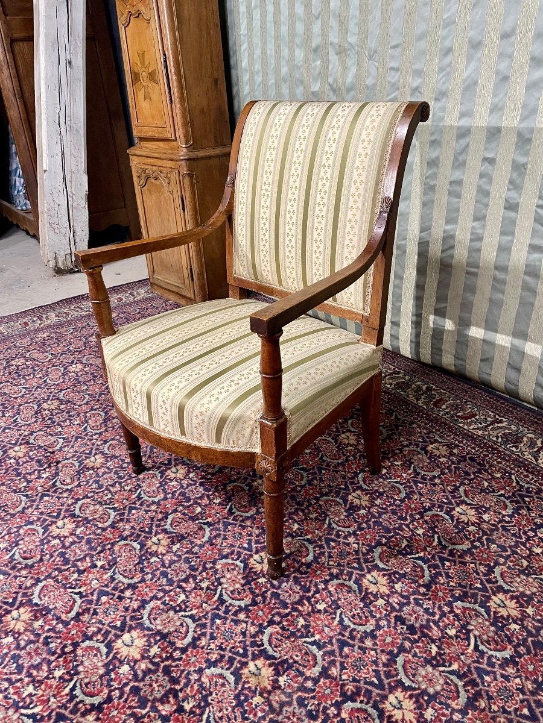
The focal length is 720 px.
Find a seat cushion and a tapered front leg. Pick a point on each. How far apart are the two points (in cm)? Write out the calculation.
Seat cushion: at (224, 372), depth ≈ 153.3 cm
Tapered front leg: at (271, 451), depth ≈ 143.9 cm
Gap in the image plane ≈ 18.7 cm
Depth gap = 153.3 - 143.9 = 9.4 cm
Distance = √(gap in the image plane² + depth gap²) = √(18.7² + 9.4²) = 20.9 cm
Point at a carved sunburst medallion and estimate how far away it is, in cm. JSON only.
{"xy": [144, 76], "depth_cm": 267.7}
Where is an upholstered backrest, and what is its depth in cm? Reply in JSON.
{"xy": [311, 191], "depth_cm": 169.5}
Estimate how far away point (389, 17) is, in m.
2.043
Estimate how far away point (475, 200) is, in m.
2.022
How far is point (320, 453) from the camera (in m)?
1.961
